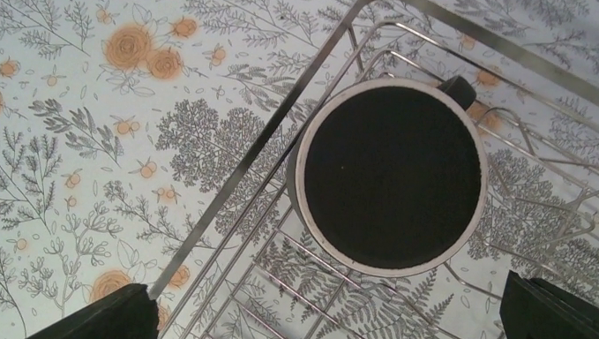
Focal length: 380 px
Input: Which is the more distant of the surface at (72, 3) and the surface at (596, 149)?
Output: The surface at (72, 3)
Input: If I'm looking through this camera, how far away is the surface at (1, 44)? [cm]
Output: 39 cm
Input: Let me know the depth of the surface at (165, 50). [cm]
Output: 36 cm
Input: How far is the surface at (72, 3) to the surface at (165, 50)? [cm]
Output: 11 cm
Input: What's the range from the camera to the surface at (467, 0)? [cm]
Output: 32 cm
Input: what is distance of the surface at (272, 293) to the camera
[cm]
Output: 30 cm
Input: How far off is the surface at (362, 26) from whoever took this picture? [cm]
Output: 33 cm
